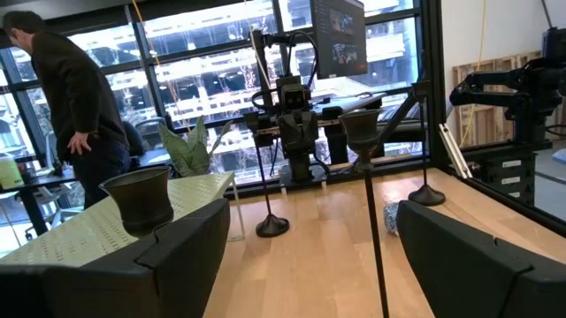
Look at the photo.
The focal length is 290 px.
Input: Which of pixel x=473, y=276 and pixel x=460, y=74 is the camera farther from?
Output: Pixel x=460, y=74 is the farther one.
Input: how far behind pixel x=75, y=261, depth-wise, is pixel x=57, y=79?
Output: It's 41.9 in farther away.
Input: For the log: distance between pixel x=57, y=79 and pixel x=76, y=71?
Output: Approximately 3.9 in.
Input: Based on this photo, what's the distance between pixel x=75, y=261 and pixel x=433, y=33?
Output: Around 30.4 in.
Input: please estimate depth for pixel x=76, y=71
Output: 52.2 in, roughly.
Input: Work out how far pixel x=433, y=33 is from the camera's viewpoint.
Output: That's 25.8 in.
